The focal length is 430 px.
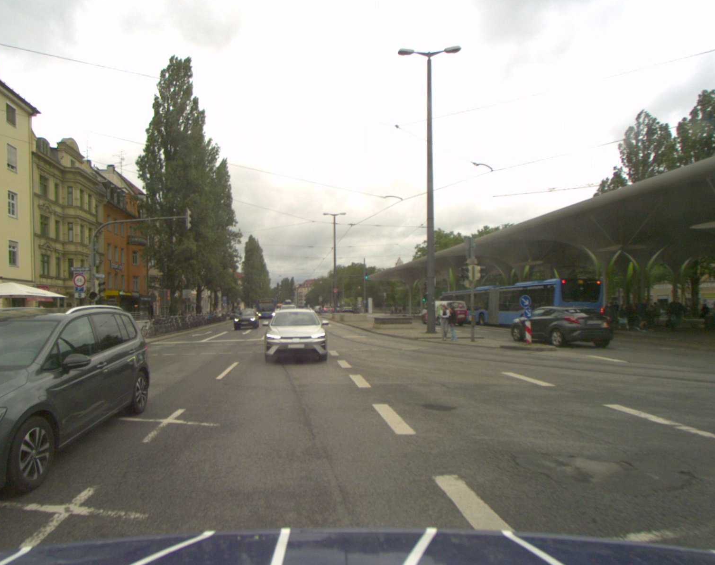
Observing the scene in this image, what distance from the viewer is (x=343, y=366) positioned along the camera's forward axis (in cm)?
1254

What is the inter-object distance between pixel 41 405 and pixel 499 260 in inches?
1810

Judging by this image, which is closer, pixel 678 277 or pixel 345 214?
pixel 678 277

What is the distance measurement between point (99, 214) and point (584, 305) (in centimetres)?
4476

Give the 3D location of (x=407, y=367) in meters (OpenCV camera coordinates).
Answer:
(1.30, 2.44, 12.59)

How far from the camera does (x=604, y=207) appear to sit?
22.8 metres

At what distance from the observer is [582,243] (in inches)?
1254

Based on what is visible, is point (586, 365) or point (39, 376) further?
point (586, 365)

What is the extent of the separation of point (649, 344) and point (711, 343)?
8.36 feet

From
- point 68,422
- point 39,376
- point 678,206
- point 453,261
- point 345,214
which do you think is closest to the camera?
point 39,376

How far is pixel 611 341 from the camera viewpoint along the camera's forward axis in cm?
1555

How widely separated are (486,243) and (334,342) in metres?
17.8

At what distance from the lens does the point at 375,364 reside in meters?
13.0

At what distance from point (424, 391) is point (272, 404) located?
320 cm

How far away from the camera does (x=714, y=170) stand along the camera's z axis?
57.9ft

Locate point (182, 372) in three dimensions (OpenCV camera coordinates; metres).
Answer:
(-4.82, 2.44, 10.98)

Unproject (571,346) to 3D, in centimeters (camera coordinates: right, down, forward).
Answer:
(716, 228, 1635)

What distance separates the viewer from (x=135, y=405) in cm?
575

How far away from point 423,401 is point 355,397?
3.96 ft

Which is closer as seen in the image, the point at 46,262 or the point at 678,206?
the point at 678,206

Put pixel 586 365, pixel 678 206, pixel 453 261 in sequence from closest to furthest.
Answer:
pixel 586 365 < pixel 678 206 < pixel 453 261

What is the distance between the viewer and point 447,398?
8299 millimetres

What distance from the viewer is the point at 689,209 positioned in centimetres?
2700
